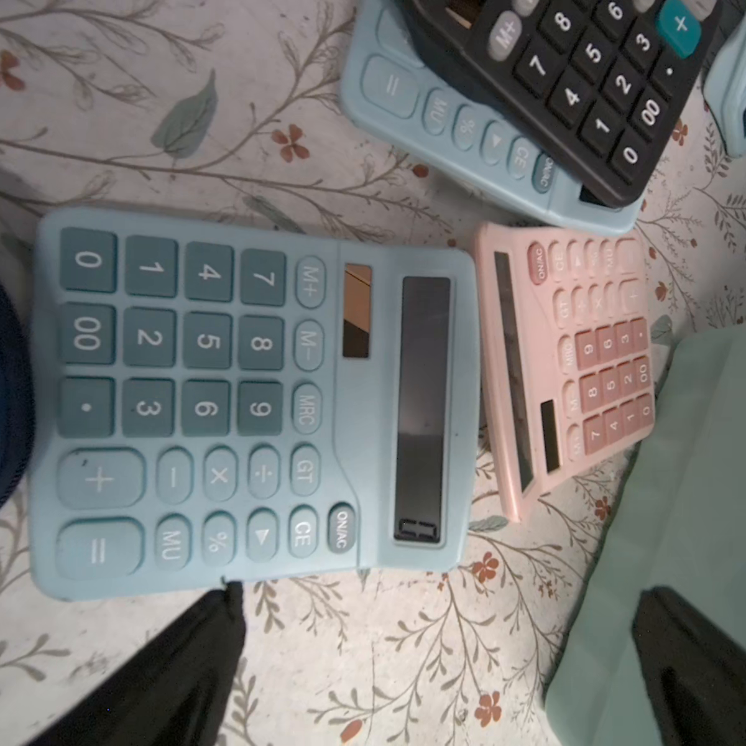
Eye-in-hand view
Operator: How far do the fingertips need to slide left or right to match up with the pink calculator near (566, 362)? Measure in cm. Digits only. Positive means left.
Robot: -6.6
Operator: How far above or below the gripper's pointing line is the blue calculator near (238, 401) in the wrist camera image? Measure in cm. Digits only. Use signs: + is up.
Robot: 1.4
Operator: Say whether the arm needs to shift left or right to align with the blue calculator near (238, 401).
Robot: left
Operator: Looking down the gripper's axis, how far ahead of the tips is the pink calculator near (566, 362)? Measure in cm. Digits only.
Robot: 12.4
Operator: camera to the blue calculator near (238, 401) distance pls
Measure in cm. Digits only.
Robot: 14.6
